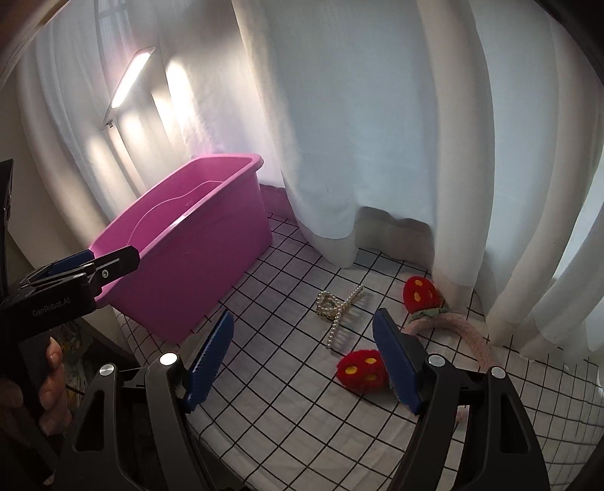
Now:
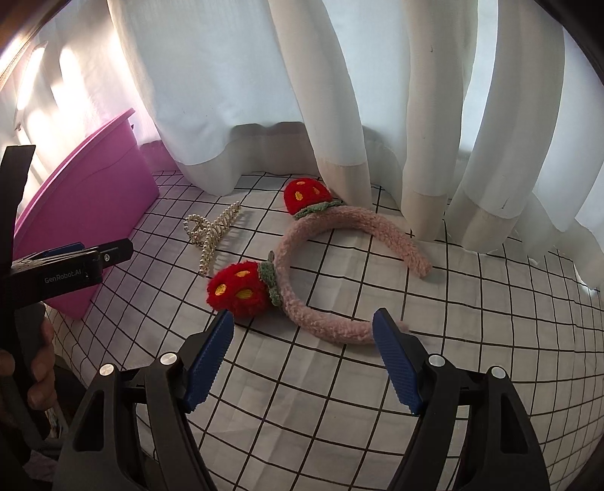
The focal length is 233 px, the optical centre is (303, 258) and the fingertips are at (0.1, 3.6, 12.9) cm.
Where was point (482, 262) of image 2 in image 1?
[529, 367]
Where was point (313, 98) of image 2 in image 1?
[459, 220]
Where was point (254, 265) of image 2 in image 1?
[380, 355]
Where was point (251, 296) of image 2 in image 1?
[375, 379]
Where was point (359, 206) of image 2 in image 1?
[458, 313]
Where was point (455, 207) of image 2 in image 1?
[524, 325]
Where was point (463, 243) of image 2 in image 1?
[520, 351]
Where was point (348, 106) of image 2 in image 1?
[482, 236]
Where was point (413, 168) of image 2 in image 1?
[507, 302]
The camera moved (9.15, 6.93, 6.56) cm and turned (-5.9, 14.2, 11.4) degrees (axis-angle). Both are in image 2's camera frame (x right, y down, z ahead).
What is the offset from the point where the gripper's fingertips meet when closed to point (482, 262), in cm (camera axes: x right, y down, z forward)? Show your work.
Match in image 1: (529, 367)
Lens distortion: too large to triangulate
Estimated depth ≈ 21.6 cm
Right of the camera ≈ 21.3 cm
Down from the camera ≈ 0.5 cm
Offset = (right, down, depth) - fingertips = (21.3, 0.5, 21.6) - (0.1, 3.6, 12.9) = (21.2, -3.1, 8.7) cm
Between the fingers? no
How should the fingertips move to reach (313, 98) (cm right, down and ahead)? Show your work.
Match in image 1: (459, 220)
Lens distortion: too large to triangulate
Estimated depth ≈ 17.9 cm
Right of the camera ≈ 1.0 cm
Down from the camera ≈ -14.9 cm
Offset = (right, down, depth) - fingertips = (1.0, -14.9, 17.9) - (0.1, 3.6, 12.9) = (0.9, -18.5, 5.0) cm
Between the fingers? no
